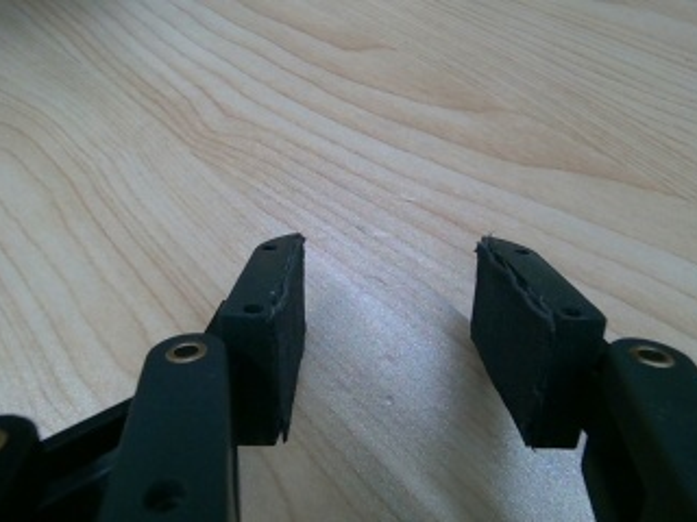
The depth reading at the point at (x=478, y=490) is 0.090 m.
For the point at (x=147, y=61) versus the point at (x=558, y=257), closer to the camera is the point at (x=558, y=257).
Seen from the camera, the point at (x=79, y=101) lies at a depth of 0.155 m.
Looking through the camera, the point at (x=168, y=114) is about 0.151 m away.
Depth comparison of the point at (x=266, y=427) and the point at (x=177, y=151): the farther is the point at (x=177, y=151).
